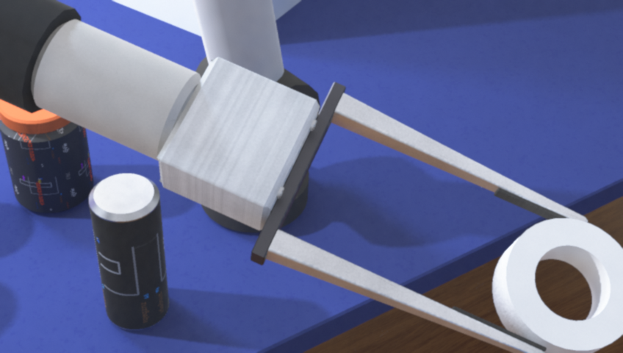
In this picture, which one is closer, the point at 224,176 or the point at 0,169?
the point at 224,176

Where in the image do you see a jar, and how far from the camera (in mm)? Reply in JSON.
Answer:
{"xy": [45, 159], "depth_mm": 812}

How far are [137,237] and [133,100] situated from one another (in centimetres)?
32.9

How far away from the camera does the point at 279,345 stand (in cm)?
76.2

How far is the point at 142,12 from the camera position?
1.13m

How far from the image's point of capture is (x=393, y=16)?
1153mm

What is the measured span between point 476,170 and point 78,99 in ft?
0.56

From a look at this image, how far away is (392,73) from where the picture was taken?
106.0 cm

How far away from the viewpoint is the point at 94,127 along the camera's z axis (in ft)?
1.27

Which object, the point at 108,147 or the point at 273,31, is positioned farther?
the point at 108,147

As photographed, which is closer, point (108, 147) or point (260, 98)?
point (260, 98)

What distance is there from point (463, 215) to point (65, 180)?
0.38m

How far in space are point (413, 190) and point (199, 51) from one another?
1.076ft

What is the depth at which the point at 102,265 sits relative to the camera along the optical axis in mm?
718

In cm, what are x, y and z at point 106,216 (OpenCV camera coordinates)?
(-15.2, 3.0, 67.6)

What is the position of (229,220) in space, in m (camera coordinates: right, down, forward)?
(-0.076, 0.041, 0.845)

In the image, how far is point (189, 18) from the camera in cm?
109.3

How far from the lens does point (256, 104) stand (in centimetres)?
38.5
